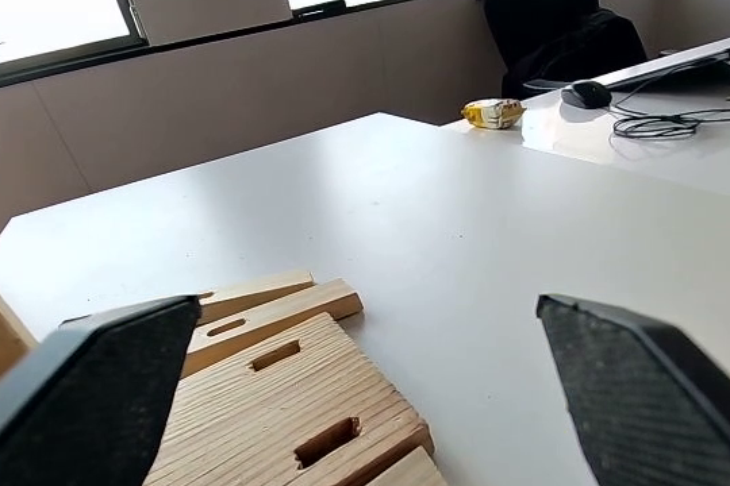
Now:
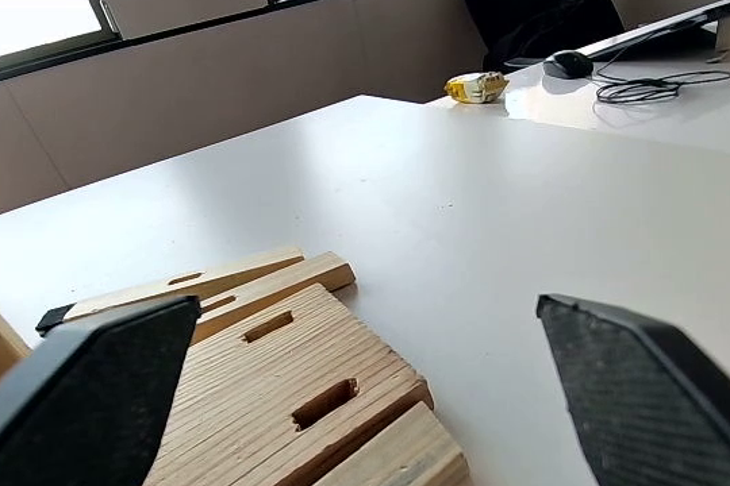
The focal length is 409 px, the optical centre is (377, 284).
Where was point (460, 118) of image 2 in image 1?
[476, 142]
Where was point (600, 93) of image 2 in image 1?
[617, 127]
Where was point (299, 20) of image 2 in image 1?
[322, 34]
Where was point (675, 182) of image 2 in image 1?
[686, 227]
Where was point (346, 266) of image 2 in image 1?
[355, 295]
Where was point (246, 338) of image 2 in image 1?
[253, 366]
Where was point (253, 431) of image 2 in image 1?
[256, 465]
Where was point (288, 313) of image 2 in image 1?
[296, 343]
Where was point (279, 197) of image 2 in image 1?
[293, 216]
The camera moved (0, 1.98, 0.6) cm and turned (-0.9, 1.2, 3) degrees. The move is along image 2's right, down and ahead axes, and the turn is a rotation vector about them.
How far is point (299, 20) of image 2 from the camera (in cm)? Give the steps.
Same point in image 1: (322, 34)
Lens distortion: small
With the camera's turn undone = (322, 34) rotated by (0.9, -1.2, -3) degrees = (299, 28)
Parallax in y = 28 - 20 = 8 px, too small to triangulate
Estimated depth ≈ 133.8 cm
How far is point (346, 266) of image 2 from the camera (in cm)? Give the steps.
Same point in image 1: (355, 295)
Lens distortion: small
With the camera's turn undone = (355, 295) rotated by (0.9, -1.2, -3) degrees = (347, 290)
Parallax in y = 290 - 266 = 24 px
Pixels from centre = 290 - 284 = 6 px
Depth = (focal length × move down - pixels from centre × move ahead) / parallax = (409 × 1.98 - 6 × 0.6) / 24 = (809.82 - 3.6) / 24 = 806.22 / 24 = 33.6 cm
